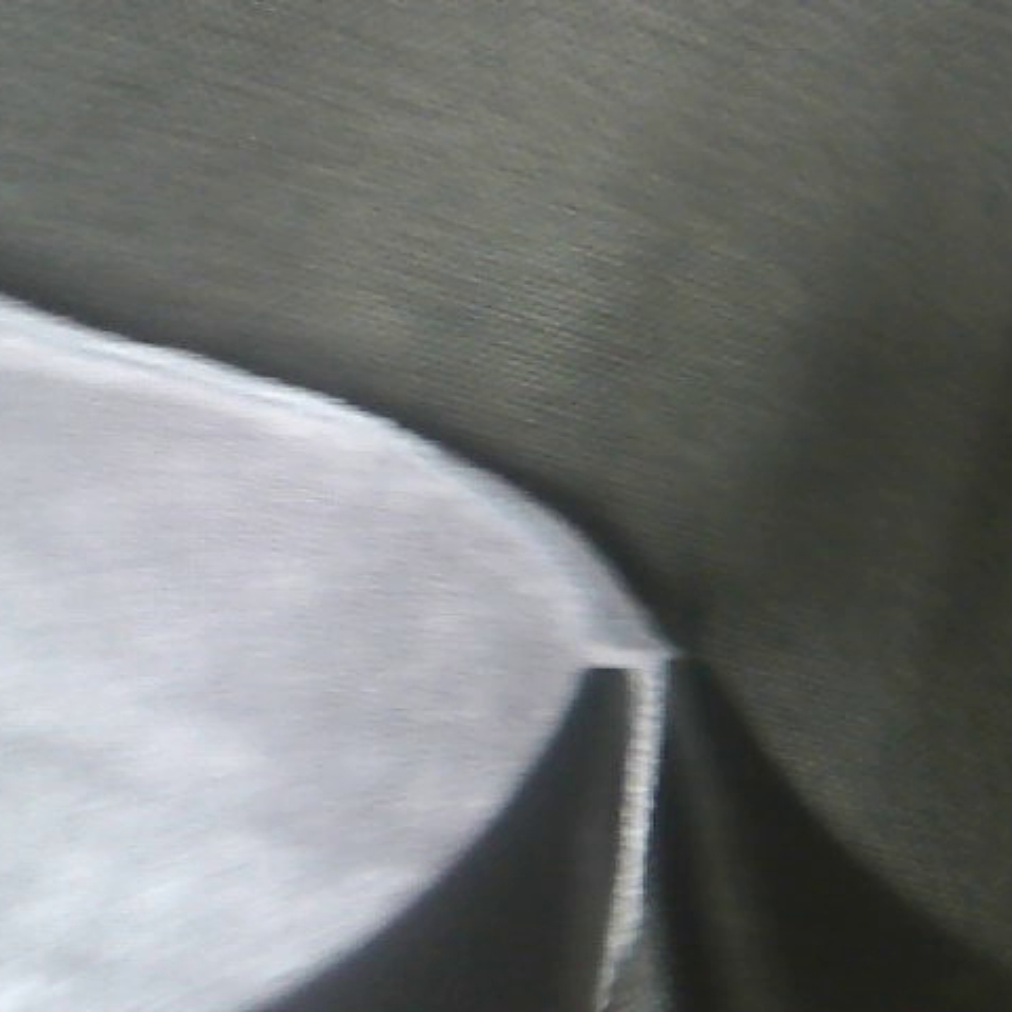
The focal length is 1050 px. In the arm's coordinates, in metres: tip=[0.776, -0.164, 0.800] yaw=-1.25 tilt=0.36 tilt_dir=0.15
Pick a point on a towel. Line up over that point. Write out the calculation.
Towel: pixel (224, 635)
Spot straight below the gripper: (620, 668)
Offset right in the image ≈ -0.060 m
Offset up in the image ≈ 0.005 m
Image right, in the arm's axes = (cos(yaw), sin(yaw)) = (cos(-1.25), sin(-1.25)) = (0.315, -0.949)
Image up, in the arm's axes = (-sin(yaw), cos(yaw)) = (0.949, 0.315)
Move = offset right × image right + offset up × image up = -0.060 × (0.315, -0.949) + 0.005 × (0.949, 0.315) = (-0.014, 0.059) m
Target = tip + move = (0.776, -0.164) + (-0.014, 0.059) = (0.762, -0.105) m
Distance to move = √((-0.014)² + 0.059²) = 0.061 m
Already lined up (within 0.02 m)? 0.061 ≥ 0.02, so no
